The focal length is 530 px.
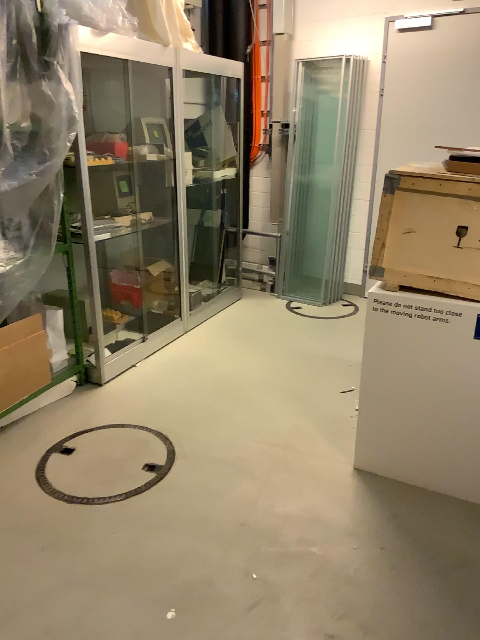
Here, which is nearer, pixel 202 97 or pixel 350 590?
pixel 350 590

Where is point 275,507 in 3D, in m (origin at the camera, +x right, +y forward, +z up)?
(0.15, 2.25, -0.82)

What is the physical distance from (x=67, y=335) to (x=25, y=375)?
0.40m

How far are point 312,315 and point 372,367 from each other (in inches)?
86.0

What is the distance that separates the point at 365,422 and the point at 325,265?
99.9 inches

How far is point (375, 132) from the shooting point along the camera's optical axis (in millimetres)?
4562

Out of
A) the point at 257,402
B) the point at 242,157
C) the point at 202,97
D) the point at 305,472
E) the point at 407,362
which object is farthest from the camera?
the point at 242,157

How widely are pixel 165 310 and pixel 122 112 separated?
64.2 inches

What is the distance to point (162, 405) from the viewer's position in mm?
3092

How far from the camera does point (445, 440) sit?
226cm

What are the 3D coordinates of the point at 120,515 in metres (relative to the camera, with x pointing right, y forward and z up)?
(-0.49, 2.21, -0.84)

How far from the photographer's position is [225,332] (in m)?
4.14

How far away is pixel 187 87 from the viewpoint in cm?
384

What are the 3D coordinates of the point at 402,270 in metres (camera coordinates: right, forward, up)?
(0.68, 2.20, 0.18)

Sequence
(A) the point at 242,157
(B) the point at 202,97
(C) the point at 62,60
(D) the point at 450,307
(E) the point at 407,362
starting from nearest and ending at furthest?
(D) the point at 450,307 < (E) the point at 407,362 < (C) the point at 62,60 < (B) the point at 202,97 < (A) the point at 242,157

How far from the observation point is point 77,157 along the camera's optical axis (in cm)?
289

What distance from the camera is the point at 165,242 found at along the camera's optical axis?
157 inches

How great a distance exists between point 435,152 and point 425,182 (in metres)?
2.54

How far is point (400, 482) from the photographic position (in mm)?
2396

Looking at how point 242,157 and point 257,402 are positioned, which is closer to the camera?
point 257,402

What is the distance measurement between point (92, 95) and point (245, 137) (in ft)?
4.27

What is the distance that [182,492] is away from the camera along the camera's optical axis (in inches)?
92.3

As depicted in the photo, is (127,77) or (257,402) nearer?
(257,402)
